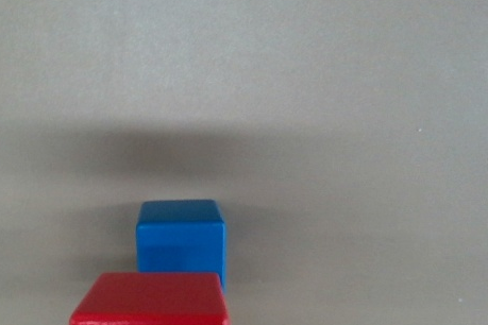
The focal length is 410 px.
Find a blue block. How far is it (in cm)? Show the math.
Location: (180, 232)
Edge pixels: (136, 243), (225, 243)
Apparent span = 225 - 136 = 89 px
True span ≈ 4.9 cm
Distance = focal length × true span / apparent span = 410 × 4.9 / 89 = 22.6 cm
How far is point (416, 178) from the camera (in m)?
0.272
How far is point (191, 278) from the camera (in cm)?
17.2
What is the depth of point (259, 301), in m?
0.292
